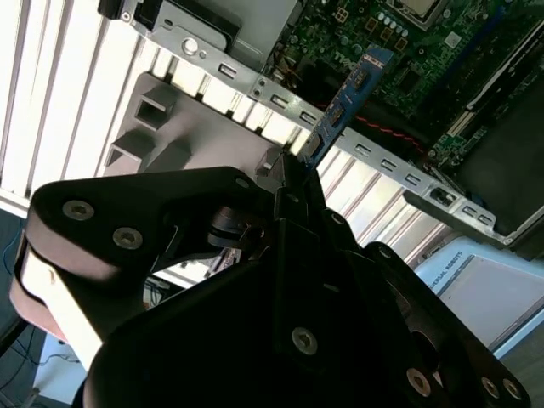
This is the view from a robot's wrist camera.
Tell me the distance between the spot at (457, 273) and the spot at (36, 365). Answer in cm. Approx. 235.7 cm.
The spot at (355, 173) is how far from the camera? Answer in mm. Approx. 425 mm.
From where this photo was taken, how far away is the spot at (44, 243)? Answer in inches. Approx. 2.8 in.
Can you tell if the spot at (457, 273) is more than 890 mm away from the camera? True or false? False.
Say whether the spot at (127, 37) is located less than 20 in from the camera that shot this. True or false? True.
